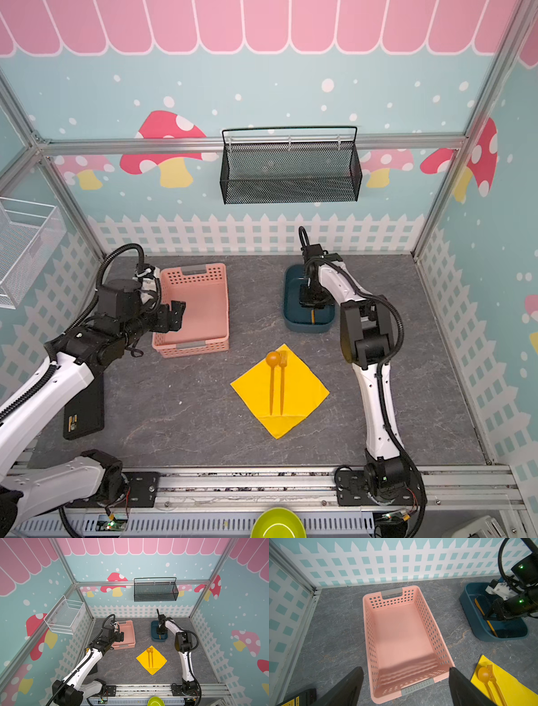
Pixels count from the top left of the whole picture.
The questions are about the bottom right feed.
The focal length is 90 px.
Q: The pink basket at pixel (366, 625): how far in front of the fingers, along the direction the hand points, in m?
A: 0.19 m ahead.
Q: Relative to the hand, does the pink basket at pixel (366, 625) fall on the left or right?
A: The answer is left.
